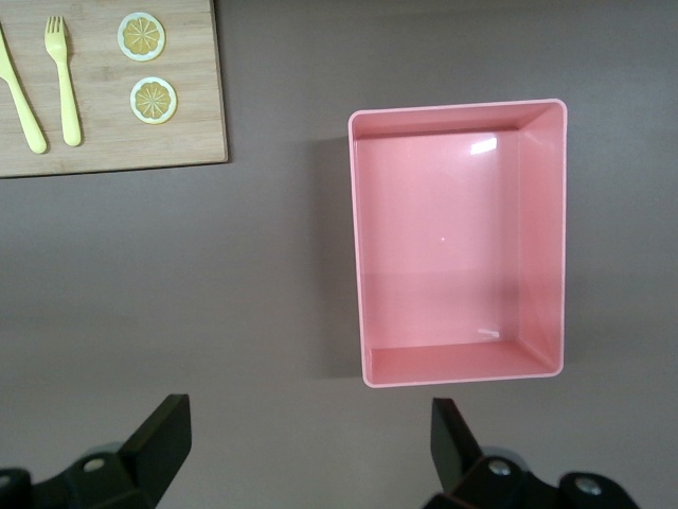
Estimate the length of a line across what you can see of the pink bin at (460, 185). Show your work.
Real size ≈ 25.2 cm
Edges: (356, 249), (564, 237)
Size in the image = √((564 − 356)² + (249 − 237)²) = 208 px
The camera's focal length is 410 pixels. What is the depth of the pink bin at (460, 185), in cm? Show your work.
Depth = focal length × real size ÷ size in the image = 410 × 25.2 ÷ 208 = 49.7 cm
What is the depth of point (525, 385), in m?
0.590
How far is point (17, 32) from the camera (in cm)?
51.9
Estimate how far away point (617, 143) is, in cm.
54.2
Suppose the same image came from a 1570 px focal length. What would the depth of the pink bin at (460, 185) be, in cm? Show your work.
Depth = focal length × real size ÷ size in the image = 1570 × 25.2 ÷ 208 = 190.2 cm
